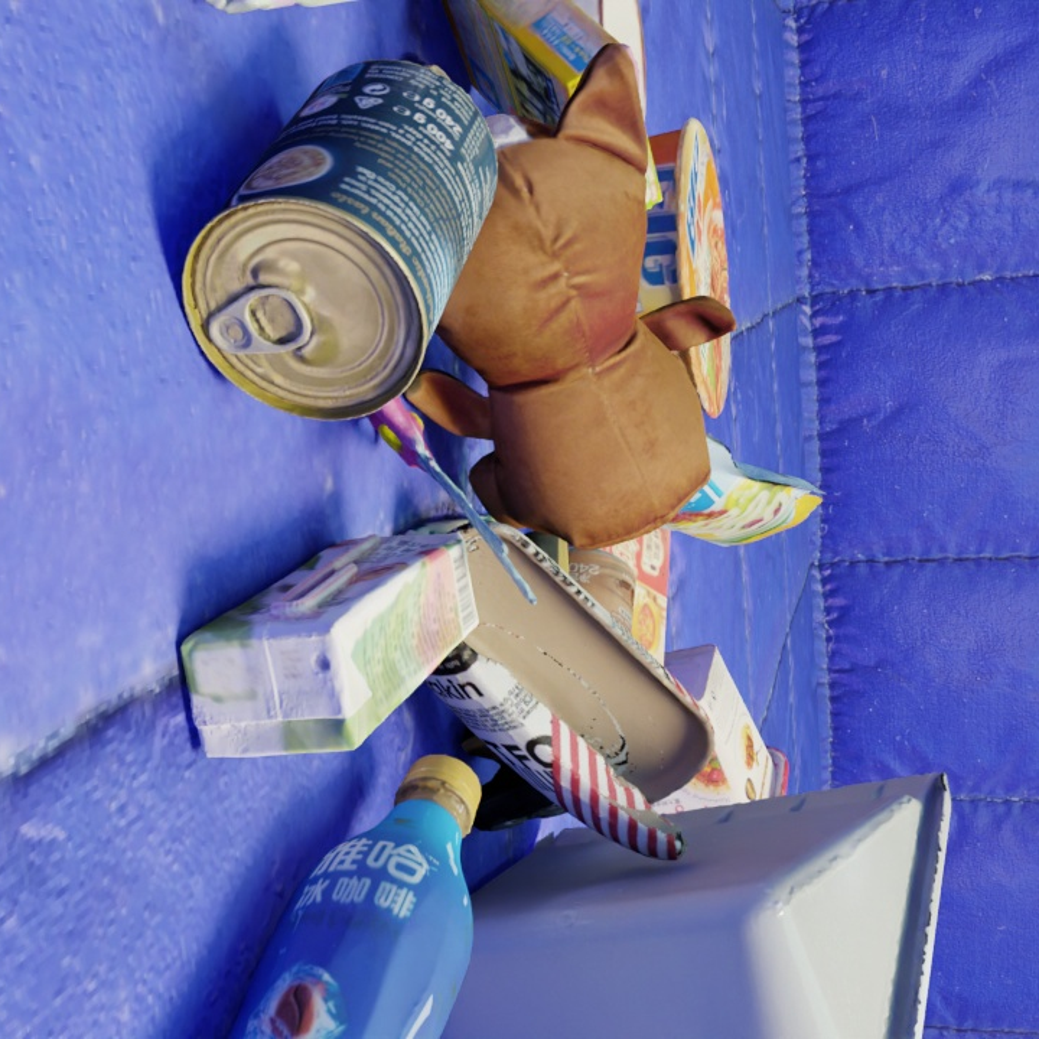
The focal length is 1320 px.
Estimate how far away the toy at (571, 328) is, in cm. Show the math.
Opposite edges: (632, 60), (472, 488)
Physical size parallel to the image plane ≈ 19.2 cm
Size in the image = √((632 - 472)² + (488 - 60)²) = 457 px
Depth = focal length · physical size / size in the image = 1320 · 19.2 / 457 = 55.5 cm
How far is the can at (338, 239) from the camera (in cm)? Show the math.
Opposite edges: (473, 100), (240, 389)
Physical size parallel to the image plane ≈ 12.0 cm
Size in the image = √((473 - 240)² + (389 - 100)²) = 371 px
Depth = focal length · physical size / size in the image = 1320 · 12.0 / 371 = 42.7 cm
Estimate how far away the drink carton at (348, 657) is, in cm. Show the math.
Opposite edges: (200, 737), (467, 567)
Physical size parallel to the image plane ≈ 10.5 cm
Size in the image = √((467 - 200)² + (737 - 567)²) = 317 px
Depth = focal length · physical size / size in the image = 1320 · 10.5 / 317 = 43.7 cm
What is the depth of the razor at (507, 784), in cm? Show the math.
Opposite edges: (526, 533), (515, 827)
Physical size parallel to the image plane ≈ 14.5 cm
Size in the image = √((526 - 515)² + (827 - 533)²) = 294 px
Depth = focal length · physical size / size in the image = 1320 · 14.5 / 294 = 65.1 cm
